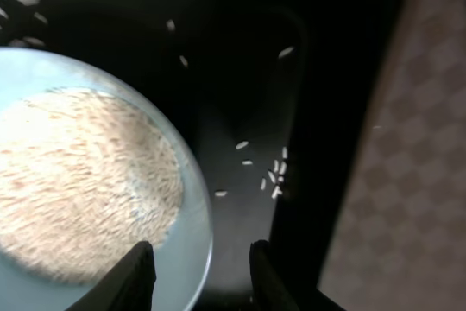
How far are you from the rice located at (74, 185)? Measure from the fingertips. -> 7.2 centimeters.
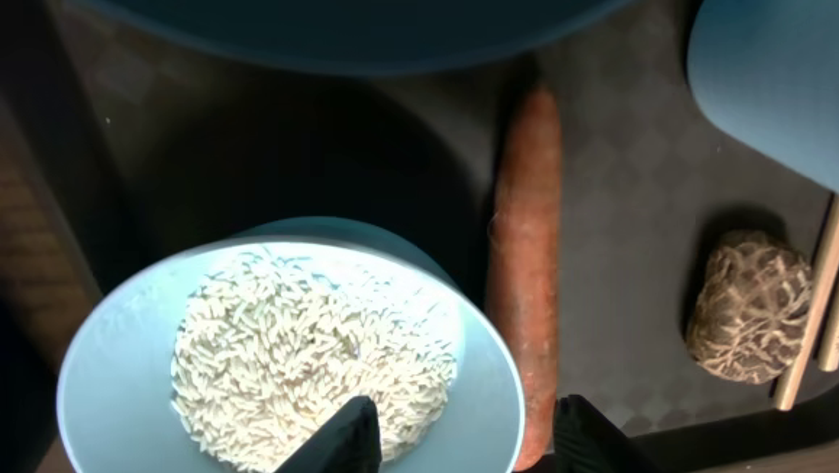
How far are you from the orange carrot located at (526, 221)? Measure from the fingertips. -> 6.4 centimeters.
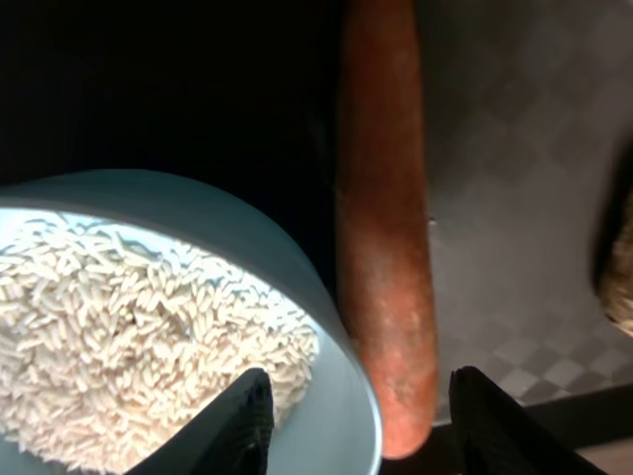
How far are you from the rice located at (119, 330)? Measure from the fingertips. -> 6.8 centimeters.
